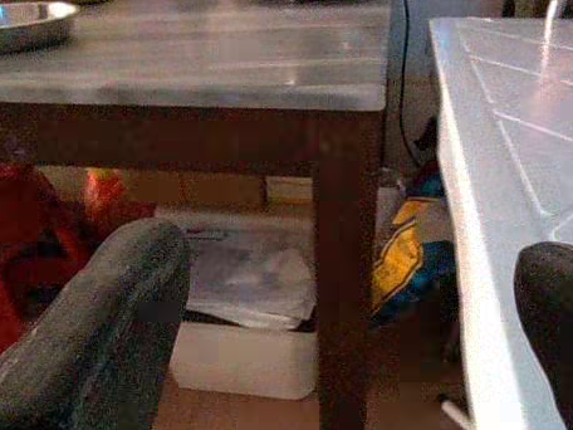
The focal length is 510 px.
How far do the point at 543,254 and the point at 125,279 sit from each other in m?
0.073

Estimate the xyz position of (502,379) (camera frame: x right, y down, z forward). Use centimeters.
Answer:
(6.5, 5.0, 14.9)

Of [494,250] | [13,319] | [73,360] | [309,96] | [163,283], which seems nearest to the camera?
[73,360]

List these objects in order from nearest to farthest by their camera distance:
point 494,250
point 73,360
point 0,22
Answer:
point 73,360 → point 494,250 → point 0,22

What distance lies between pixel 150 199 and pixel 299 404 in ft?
1.706

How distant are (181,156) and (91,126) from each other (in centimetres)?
8.6

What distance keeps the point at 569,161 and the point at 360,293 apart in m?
0.305

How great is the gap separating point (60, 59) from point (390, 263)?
55.1 cm

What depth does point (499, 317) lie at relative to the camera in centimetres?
16.9

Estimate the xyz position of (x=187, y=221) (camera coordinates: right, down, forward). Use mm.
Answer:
(-200, 15, 1058)

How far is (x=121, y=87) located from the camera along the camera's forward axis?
439mm

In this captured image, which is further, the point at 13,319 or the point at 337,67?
the point at 13,319

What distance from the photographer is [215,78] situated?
0.443 m

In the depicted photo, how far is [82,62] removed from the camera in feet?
1.670

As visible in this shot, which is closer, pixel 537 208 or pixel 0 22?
pixel 537 208

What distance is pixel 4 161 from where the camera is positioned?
540 mm

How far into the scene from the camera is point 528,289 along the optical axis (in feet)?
0.310

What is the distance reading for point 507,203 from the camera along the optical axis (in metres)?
0.236

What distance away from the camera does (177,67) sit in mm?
478

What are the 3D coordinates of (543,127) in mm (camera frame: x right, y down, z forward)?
(163, -56, 313)

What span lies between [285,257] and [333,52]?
1.636ft

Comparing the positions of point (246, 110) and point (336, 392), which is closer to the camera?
point (246, 110)

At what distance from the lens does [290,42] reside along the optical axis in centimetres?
54.1
